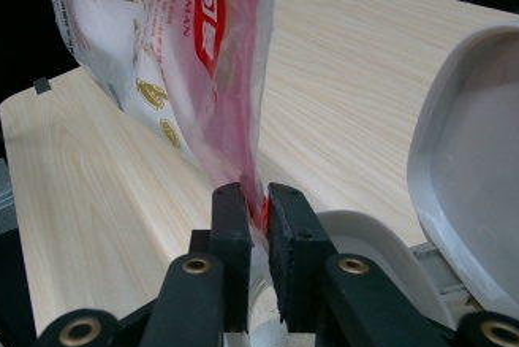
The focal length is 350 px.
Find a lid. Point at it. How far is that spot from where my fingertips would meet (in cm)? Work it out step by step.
Where the fingertips would meet: pixel (251, 209), depth ≈ 11.2 cm
Lid: pixel (484, 154), depth ≈ 10.3 cm
Forward = object depth - fingertip depth = 10.3 - 11.2 = -0.9 cm
Right of the fingertips ≈ 7.0 cm
Down from the fingertips ≈ -1.7 cm
Straight-line distance = sqrt(forward^2 + right^2 + down^2) = sqrt((-0.9)^2 + 7.0^2 + (-1.7)^2) = 7.3 cm
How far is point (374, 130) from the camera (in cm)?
31.9
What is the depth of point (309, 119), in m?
0.347
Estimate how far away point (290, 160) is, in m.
0.313
